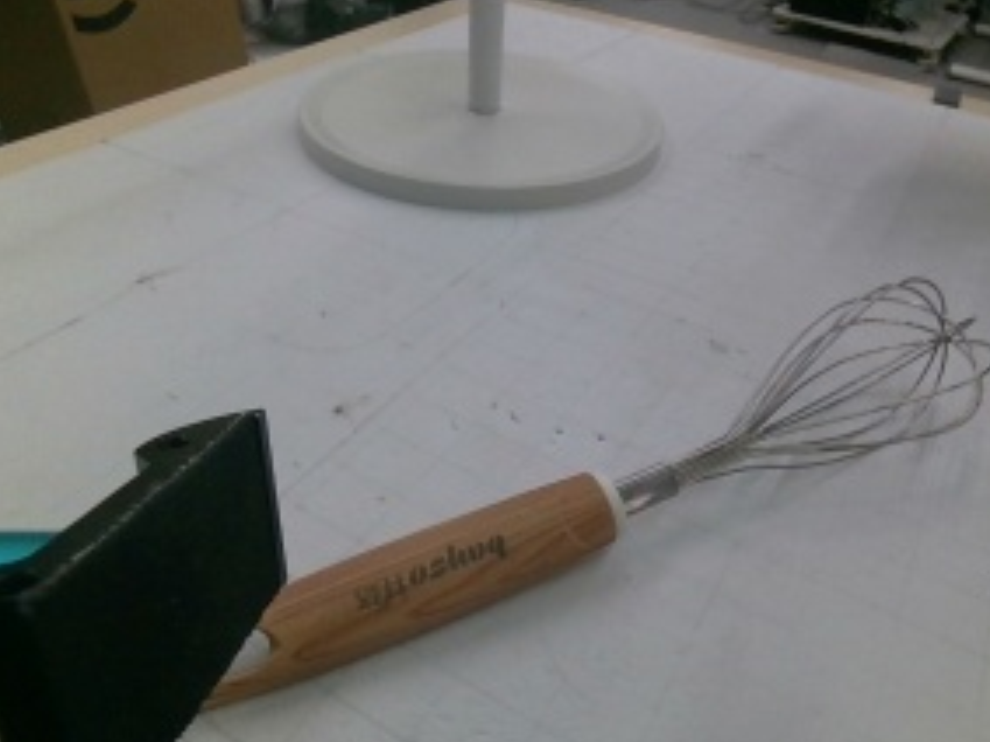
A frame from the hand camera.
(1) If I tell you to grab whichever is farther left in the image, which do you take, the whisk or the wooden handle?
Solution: the wooden handle
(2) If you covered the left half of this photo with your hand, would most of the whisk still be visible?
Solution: yes
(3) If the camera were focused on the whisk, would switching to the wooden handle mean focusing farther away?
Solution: no
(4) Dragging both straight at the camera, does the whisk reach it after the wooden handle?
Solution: yes
